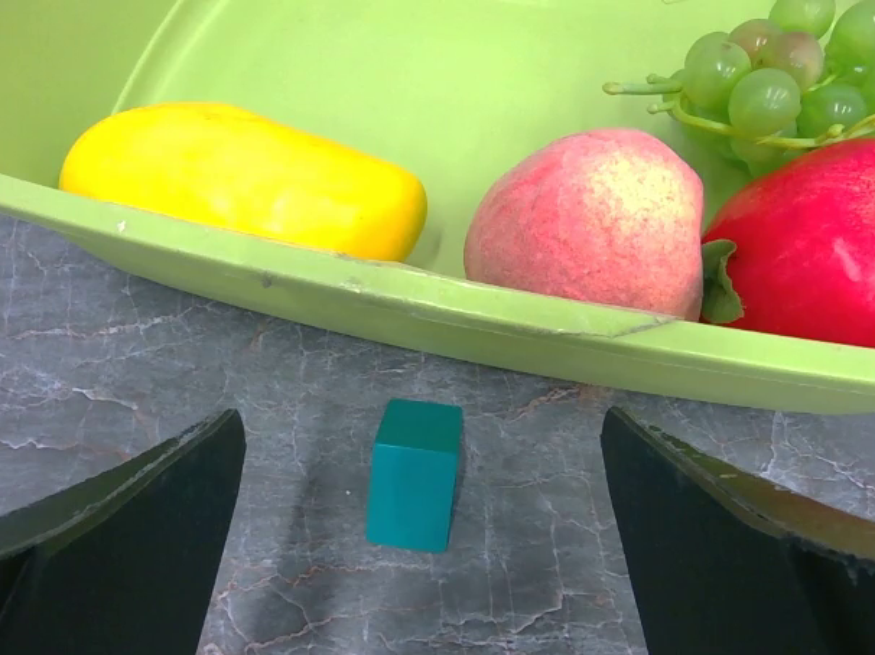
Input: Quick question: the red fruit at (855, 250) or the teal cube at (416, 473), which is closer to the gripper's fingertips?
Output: The teal cube
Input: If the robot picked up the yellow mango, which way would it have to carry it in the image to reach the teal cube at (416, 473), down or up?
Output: Down
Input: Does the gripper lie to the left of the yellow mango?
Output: No
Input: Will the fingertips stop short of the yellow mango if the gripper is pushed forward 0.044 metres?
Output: Yes
